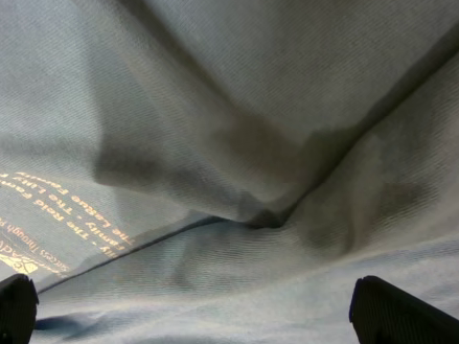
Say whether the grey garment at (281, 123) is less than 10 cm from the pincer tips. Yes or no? Yes
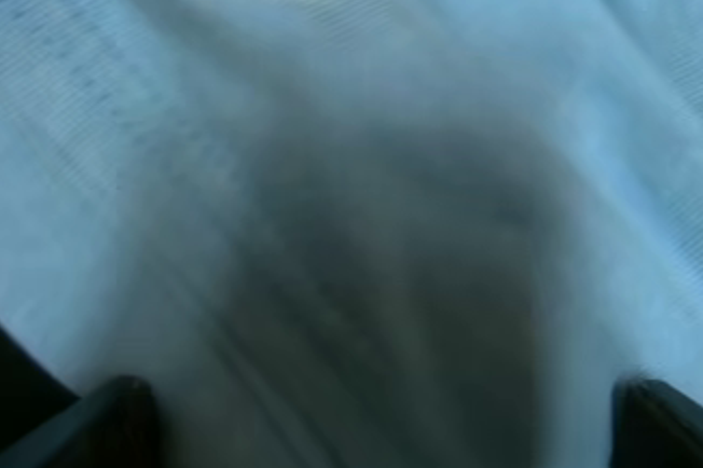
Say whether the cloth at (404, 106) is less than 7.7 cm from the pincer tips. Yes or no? Yes
